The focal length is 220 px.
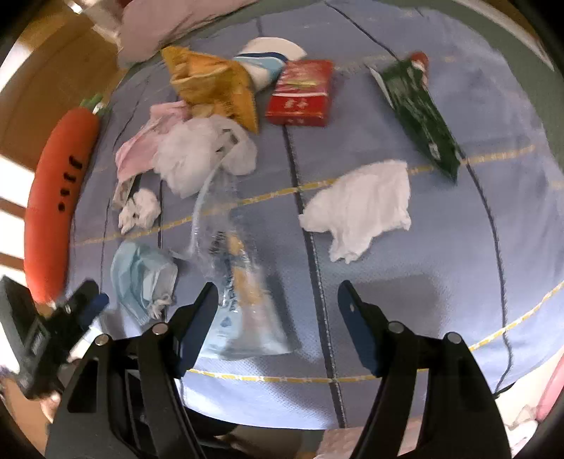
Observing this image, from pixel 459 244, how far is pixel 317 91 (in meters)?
0.183

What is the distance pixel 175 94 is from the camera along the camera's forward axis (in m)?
0.297

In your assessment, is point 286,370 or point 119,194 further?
point 119,194

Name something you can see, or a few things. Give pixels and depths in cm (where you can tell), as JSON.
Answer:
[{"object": "clear plastic wrapper", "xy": [240, 290]}, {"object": "yellow snack bag", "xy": [212, 85], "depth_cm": 16.3}, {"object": "white tissue", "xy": [363, 208], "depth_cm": 13.8}, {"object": "green packet", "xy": [420, 113], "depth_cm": 13.0}, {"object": "red box", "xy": [301, 94], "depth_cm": 17.9}]

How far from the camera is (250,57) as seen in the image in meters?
0.200

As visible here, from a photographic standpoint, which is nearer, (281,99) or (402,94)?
(402,94)

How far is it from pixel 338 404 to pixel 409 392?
126 mm

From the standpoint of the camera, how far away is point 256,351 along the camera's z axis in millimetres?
143

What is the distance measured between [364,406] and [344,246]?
0.436 ft

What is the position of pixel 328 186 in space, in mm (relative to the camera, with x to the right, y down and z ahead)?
(40, -35, 172)

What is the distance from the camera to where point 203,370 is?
168 millimetres

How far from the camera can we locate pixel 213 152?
180mm

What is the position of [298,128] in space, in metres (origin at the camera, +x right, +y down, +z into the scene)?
(0.018, -0.098, 0.195)

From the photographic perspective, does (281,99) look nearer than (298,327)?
No

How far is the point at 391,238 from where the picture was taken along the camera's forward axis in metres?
0.147

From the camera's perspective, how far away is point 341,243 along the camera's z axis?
0.145 metres

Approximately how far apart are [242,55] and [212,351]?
1.055 ft

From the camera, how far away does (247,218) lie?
18.9cm
